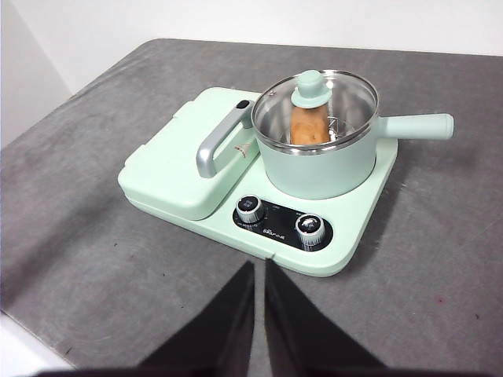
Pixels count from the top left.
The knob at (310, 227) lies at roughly 0.407 m from the camera.
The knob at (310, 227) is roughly 0.033 m across.
